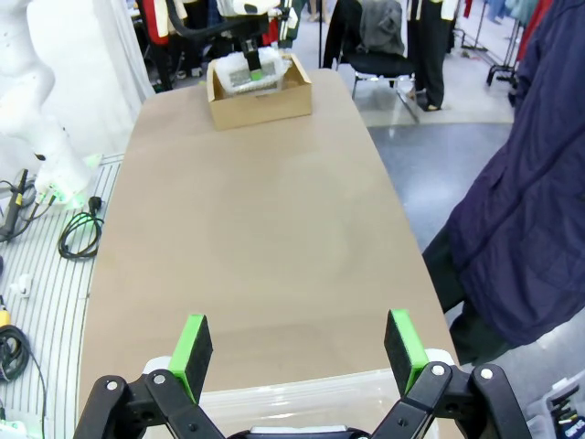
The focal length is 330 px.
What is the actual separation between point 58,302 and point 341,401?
69.3cm

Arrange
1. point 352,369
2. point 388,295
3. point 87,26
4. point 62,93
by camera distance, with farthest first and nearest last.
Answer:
1. point 62,93
2. point 87,26
3. point 388,295
4. point 352,369

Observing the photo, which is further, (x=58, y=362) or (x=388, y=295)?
(x=58, y=362)

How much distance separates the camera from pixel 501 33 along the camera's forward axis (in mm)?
3553

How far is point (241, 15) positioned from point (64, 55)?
4.853ft

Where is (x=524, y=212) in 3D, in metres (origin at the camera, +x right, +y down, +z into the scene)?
(0.380, -0.022, 0.455)

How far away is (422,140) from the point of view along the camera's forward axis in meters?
2.112

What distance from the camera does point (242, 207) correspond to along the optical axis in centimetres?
62.5

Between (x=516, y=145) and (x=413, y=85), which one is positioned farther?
(x=413, y=85)

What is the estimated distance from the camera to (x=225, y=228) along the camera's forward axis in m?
0.597

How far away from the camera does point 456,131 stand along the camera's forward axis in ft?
7.134

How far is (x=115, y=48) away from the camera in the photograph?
1.534 m

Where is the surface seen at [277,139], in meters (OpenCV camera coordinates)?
(-0.036, -0.197, 0.743)

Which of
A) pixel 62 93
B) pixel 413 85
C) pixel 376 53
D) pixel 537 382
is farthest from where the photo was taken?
pixel 413 85

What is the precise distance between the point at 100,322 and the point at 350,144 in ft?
2.030

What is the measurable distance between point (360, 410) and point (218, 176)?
1.691 feet

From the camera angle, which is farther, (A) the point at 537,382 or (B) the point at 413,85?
(B) the point at 413,85

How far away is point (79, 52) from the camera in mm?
1372

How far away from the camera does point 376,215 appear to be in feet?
1.960

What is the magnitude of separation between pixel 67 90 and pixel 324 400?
2046mm

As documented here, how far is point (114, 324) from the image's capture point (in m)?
0.487

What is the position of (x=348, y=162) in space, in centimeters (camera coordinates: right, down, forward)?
(11.7, -13.3, 68.5)

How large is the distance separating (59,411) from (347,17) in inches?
101.89
